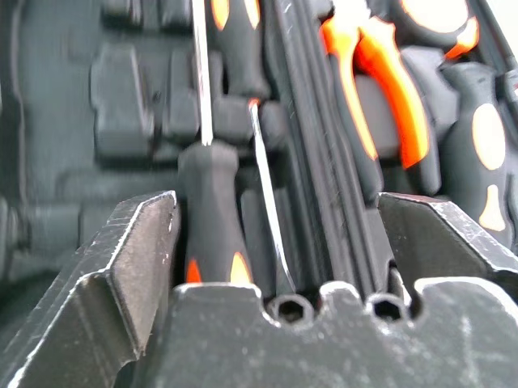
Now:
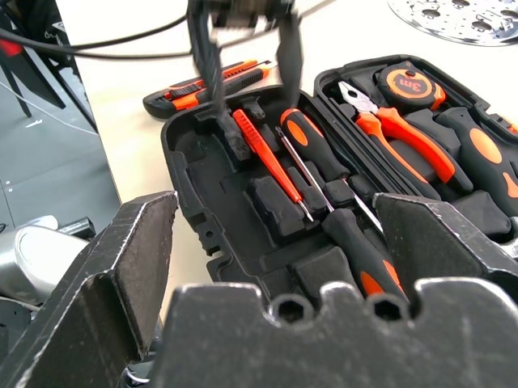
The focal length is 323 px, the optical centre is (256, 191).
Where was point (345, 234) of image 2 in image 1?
[199, 189]
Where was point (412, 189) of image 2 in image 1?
[344, 158]
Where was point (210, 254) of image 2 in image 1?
out of view
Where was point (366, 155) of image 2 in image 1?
[306, 79]
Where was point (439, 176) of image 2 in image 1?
[402, 156]
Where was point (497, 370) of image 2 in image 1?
on the gripper
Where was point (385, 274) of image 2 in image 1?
[227, 275]
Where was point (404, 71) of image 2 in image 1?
out of view
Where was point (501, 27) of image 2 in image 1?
out of view
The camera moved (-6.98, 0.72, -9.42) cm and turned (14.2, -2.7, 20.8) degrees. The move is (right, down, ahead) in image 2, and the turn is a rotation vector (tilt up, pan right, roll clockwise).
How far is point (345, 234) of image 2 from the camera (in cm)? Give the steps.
Same point in image 1: (199, 189)
Lens distortion: small
Without the rotation = (199, 189) rotated by (-14.2, 2.7, -20.8) degrees = (230, 287)
Parallax in x = 230 - 345 = -115 px
Pixels from centre = 230 - 256 = -26 px
Depth = (focal length × move right - pixels from centre × move ahead) / parallax = (323 × (-6.98) - (-26) × (-9.42)) / (-115) = (-2254.54 - 244.92) / (-115) = -2499.46 / (-115) = 21.7 cm
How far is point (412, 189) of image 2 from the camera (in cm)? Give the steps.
Same point in image 1: (344, 158)
Lens distortion: small
Without the rotation = (344, 158) rotated by (-14.2, 2.7, -20.8) degrees = (356, 205)
Parallax in x = 356 - 412 = -56 px
Pixels from centre = 356 - 256 = 100 px
Depth = (focal length × move right - pixels from centre × move ahead) / parallax = (323 × (-6.98) - 100 × (-9.42)) / (-56) = (-2254.54 - (-942)) / (-56) = -1312.54 / (-56) = 23.4 cm
